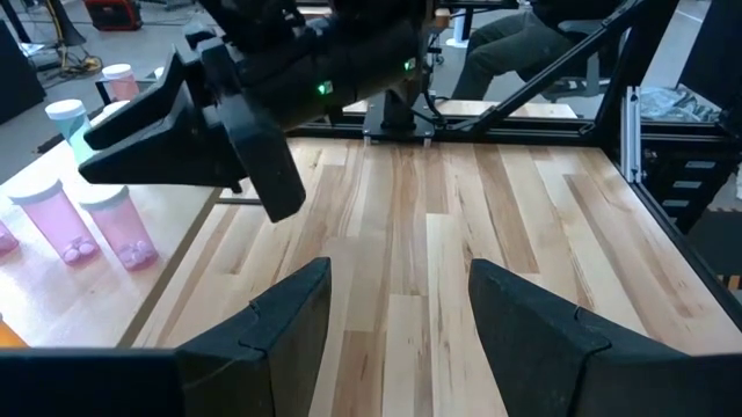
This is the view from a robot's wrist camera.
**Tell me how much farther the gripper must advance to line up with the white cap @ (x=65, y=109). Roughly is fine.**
24cm

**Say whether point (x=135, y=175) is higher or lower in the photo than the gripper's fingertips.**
higher

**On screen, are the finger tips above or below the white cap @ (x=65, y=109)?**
below

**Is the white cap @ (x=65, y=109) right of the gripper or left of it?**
left

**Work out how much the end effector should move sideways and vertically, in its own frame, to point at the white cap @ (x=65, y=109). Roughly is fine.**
left by 28cm, up by 3cm

